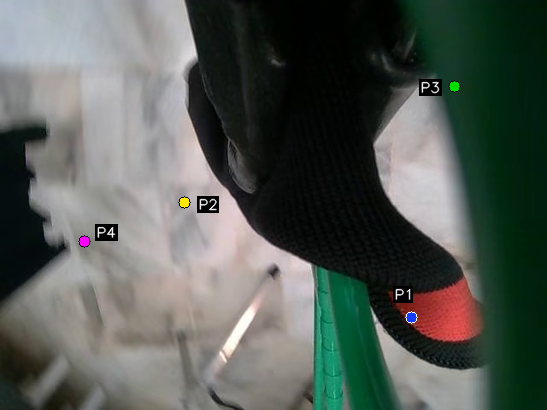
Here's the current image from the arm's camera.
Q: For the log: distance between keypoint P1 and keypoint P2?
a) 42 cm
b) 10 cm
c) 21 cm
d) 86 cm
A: d
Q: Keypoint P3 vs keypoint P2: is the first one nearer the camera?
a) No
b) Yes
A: b
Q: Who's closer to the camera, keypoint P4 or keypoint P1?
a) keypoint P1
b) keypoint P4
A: a
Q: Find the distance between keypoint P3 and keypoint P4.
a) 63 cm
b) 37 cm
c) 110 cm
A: c
